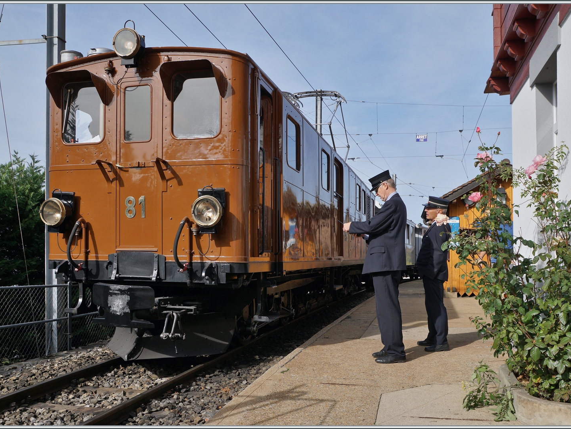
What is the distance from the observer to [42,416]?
4280 millimetres

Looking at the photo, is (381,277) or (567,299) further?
(381,277)

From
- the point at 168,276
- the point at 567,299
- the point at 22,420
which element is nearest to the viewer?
the point at 567,299

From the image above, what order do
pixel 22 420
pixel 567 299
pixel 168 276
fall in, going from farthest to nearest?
pixel 168 276 → pixel 22 420 → pixel 567 299

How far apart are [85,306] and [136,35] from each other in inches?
127

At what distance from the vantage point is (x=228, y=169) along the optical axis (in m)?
5.42

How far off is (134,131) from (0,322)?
374 centimetres

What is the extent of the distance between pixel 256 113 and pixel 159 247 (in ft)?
6.21

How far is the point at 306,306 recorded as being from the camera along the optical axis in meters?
9.61

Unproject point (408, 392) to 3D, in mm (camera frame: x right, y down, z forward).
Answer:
(1099, 1586, 4416)

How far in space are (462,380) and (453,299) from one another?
33.7 feet

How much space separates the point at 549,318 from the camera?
358 centimetres

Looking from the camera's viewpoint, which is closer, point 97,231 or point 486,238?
point 486,238

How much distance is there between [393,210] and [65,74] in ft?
14.0

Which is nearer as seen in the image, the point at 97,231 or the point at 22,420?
the point at 22,420

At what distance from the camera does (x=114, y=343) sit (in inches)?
236

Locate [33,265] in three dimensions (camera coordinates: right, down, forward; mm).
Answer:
(-4491, 910, 8908)

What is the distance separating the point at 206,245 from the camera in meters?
5.35

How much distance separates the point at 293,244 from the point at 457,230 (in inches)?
109

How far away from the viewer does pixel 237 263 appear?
5265mm

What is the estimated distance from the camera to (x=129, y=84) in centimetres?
583

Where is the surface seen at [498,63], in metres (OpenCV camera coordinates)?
(3.17, -2.25, 7.34)

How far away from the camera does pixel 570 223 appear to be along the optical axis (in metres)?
3.76
